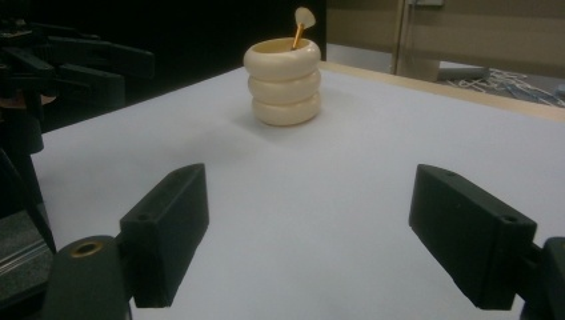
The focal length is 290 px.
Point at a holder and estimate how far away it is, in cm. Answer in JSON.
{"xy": [283, 83], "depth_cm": 36.9}
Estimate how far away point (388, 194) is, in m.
0.28
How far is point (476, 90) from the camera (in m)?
1.93
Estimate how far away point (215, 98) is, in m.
0.51
